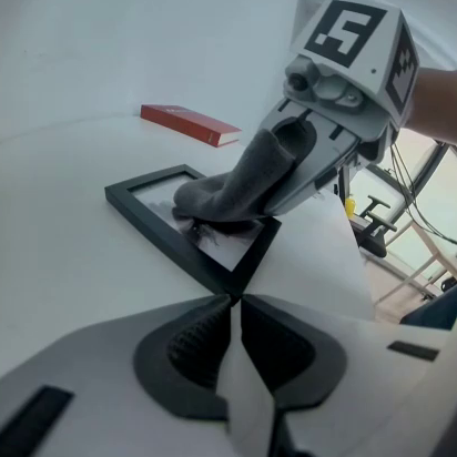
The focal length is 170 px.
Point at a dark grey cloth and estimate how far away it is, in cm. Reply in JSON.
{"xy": [229, 197], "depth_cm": 12.5}
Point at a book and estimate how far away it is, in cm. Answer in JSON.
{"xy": [209, 130], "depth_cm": 35.9}
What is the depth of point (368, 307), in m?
0.146
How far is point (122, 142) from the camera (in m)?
0.243
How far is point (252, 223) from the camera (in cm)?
18.0
